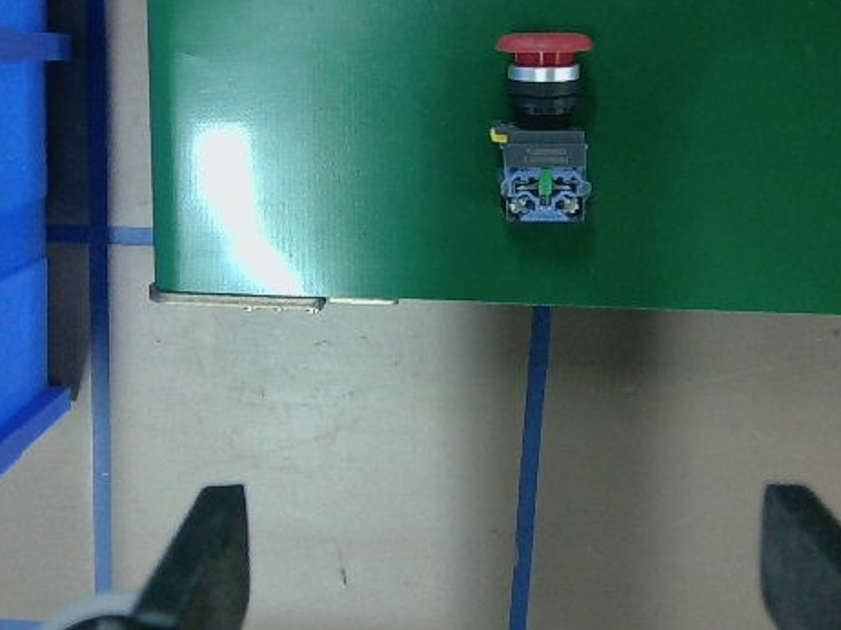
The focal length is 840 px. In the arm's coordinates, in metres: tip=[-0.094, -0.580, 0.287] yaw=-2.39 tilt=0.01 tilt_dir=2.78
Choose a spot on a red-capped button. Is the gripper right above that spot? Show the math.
Red-capped button: at (534, 48)
Spot straight below the gripper: (477, 268)
Error right in the picture ≈ 0.026 m
Error up in the picture ≈ 0.096 m
Picture right, in the arm's axes = (cos(yaw), sin(yaw)) = (cos(-2.39), sin(-2.39)) = (-0.731, -0.683)
Picture up, in the arm's axes = (-sin(yaw), cos(yaw)) = (0.683, -0.731)
Move = error right × picture right + error up × picture up = 0.026 × (-0.731, -0.683) + 0.096 × (0.683, -0.731) = (0.047, -0.088) m
New position = tip + move = (-0.094, -0.580) + (0.047, -0.088) = (-0.047, -0.668) m
Length of the move = √(0.047² + (-0.088)²) = 0.100 m
Lined up (within 0.02 m)? 0.100 ≥ 0.02, so no
